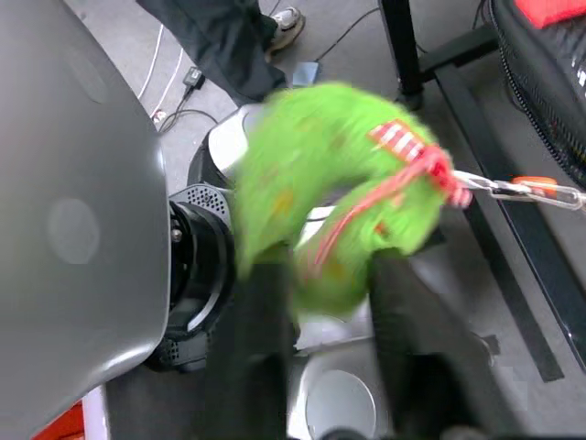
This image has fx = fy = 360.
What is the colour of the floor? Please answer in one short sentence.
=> The floor is grey.
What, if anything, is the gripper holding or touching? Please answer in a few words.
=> A green plush item with a ribbon
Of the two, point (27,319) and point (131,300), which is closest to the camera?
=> point (27,319)
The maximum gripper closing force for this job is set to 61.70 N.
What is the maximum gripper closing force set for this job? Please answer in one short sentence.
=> The maximum gripper closing force is set to 61.70 N.
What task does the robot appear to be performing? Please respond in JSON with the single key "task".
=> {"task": "handling a soft plush item with the gripper"}
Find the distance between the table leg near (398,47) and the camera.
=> approximately 28.1 inches
